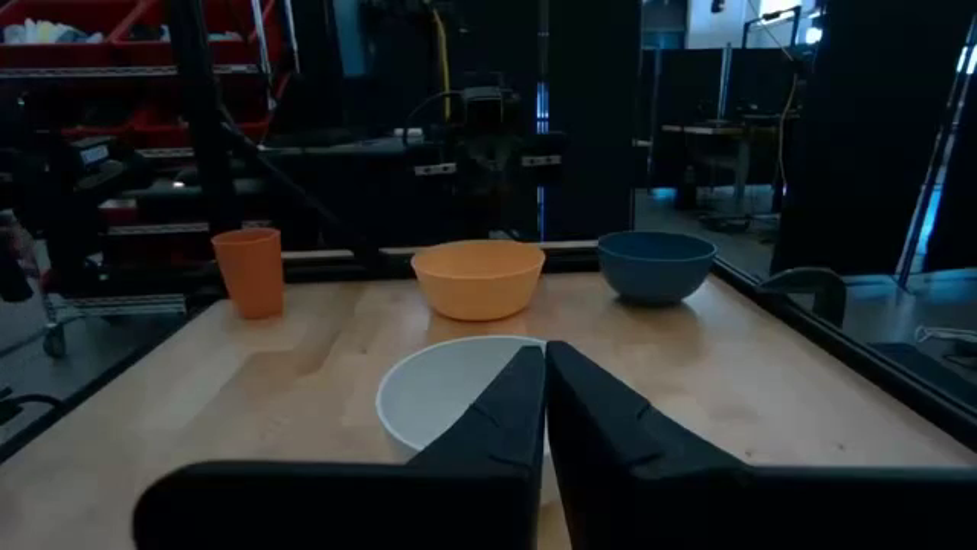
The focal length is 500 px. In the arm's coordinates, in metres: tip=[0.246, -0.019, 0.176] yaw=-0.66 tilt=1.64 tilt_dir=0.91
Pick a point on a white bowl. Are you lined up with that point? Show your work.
White bowl: pixel (444, 388)
Where the gripper would land, going straight down: below the image
Gap right in the image ≈ -0.049 m
Gap up in the image ≈ 0.218 m
Image right, in the arm's axes = (cos(yaw), sin(yaw)) = (cos(-0.66), sin(-0.66)) = (0.790, -0.613)
Image up, in the arm's axes = (-sin(yaw), cos(yaw)) = (0.613, 0.790)
Move = gap right × image right + gap up × image up = -0.049 × (0.790, -0.613) + 0.218 × (0.613, 0.790) = (0.095, 0.202) m
Target = tip + move = (0.246, -0.019) + (0.095, 0.202) = (0.341, 0.183) m
Distance to move = √(0.095² + 0.202²) = 0.223 m
Lined up (within 0.02 m)? 0.223 ≥ 0.02, so no
